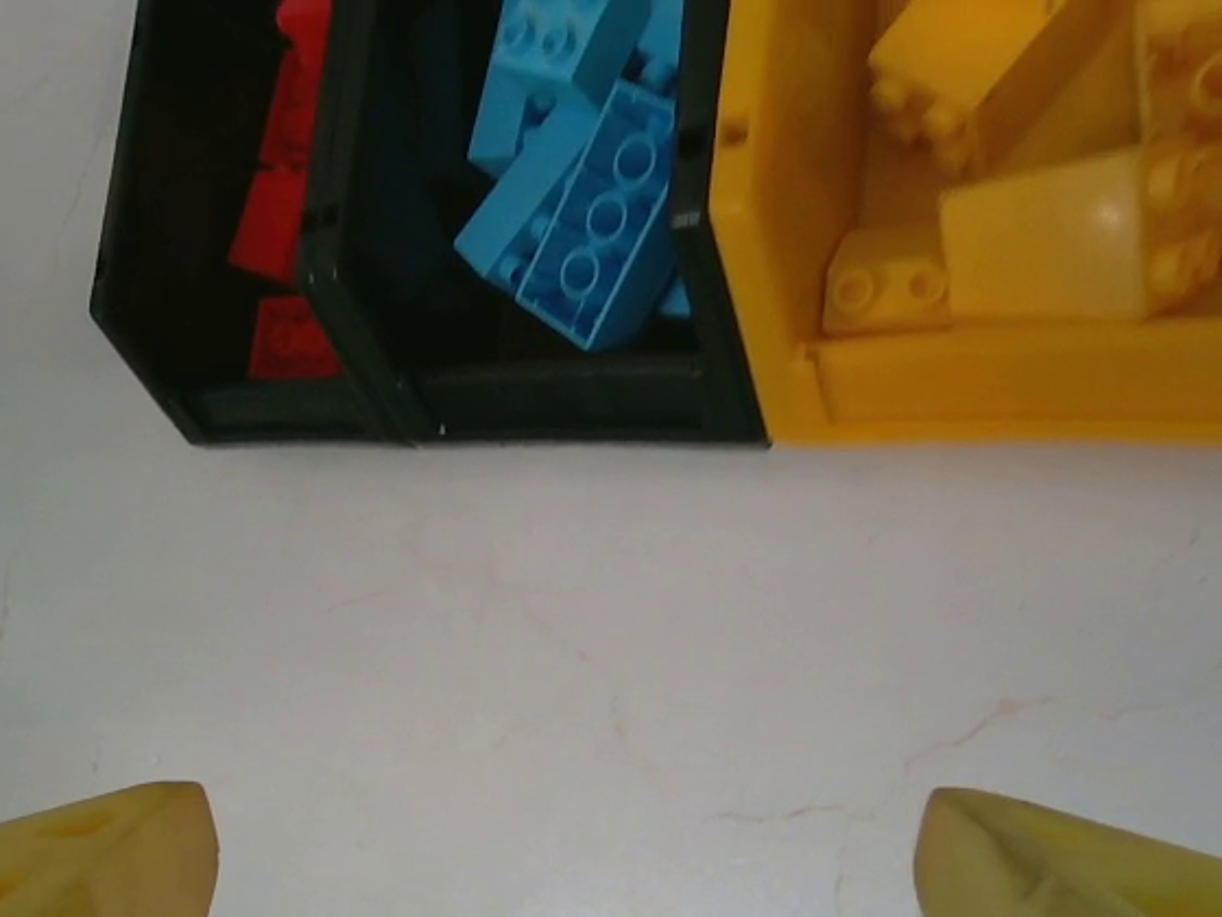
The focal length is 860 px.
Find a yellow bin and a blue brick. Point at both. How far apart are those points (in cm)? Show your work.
Yellow bin: at (808, 171), depth ≈ 19.7 cm
Blue brick: at (566, 46), depth ≈ 23.8 cm
Offset in the image plane ≈ 7.6 cm
Depth offset = 23.8 - 19.7 = 4.1 cm
Total distance = sqrt(offset in the image plane^2 + depth offset^2) = sqrt(7.6^2 + 4.1^2) = 8.6 cm
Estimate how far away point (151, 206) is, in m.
0.321
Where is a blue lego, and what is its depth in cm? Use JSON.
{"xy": [594, 282], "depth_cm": 23.3}
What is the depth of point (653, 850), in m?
0.250
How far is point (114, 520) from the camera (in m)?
0.427
